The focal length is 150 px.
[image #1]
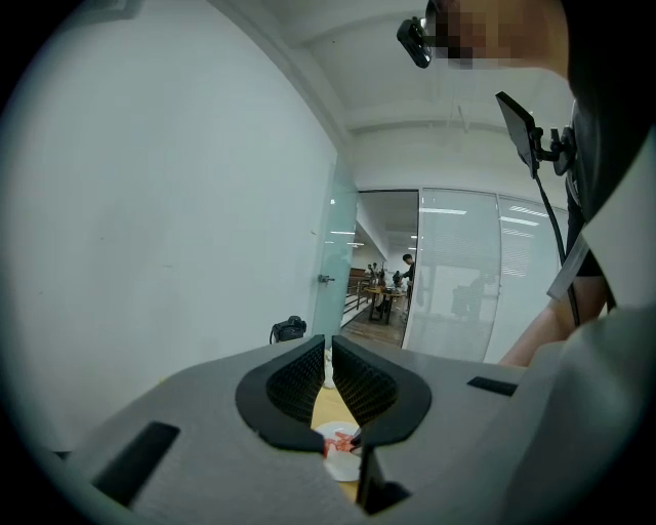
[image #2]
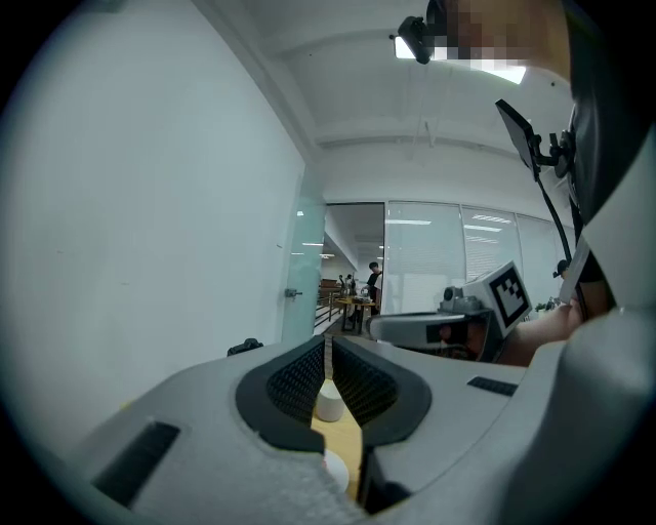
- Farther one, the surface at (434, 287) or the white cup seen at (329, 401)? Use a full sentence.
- As for the surface at (434, 287) and the white cup seen at (329, 401), the farther away is the surface at (434, 287).
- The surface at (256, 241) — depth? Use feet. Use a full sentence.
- The z-distance from the camera to the surface at (256, 241) is 3.5 feet.
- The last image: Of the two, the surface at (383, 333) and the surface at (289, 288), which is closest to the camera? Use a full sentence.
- Measured from the camera, the closer of the surface at (383, 333) and the surface at (289, 288) is the surface at (383, 333).
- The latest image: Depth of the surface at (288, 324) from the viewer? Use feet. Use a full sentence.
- The range from the camera to the surface at (288, 324) is 4.6 feet.
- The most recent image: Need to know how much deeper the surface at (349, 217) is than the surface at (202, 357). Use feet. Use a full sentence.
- From the camera, the surface at (349, 217) is more distant than the surface at (202, 357) by 7.2 feet.
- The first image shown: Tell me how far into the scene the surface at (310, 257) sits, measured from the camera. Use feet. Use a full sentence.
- The camera sees the surface at (310, 257) at a depth of 4.6 feet.
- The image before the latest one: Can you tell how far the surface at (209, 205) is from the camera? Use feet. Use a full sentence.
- In camera coordinates, the surface at (209, 205) has a depth of 2.0 feet.
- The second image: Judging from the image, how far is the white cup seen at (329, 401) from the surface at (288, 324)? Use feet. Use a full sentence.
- Taking depth into account, the white cup seen at (329, 401) and the surface at (288, 324) are 3.8 feet apart.
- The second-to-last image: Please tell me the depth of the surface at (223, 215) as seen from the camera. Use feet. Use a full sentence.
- The depth of the surface at (223, 215) is 2.2 feet.
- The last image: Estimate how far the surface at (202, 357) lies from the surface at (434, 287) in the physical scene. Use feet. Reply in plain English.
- Straight-line distance, the surface at (434, 287) to the surface at (202, 357): 7.8 feet.
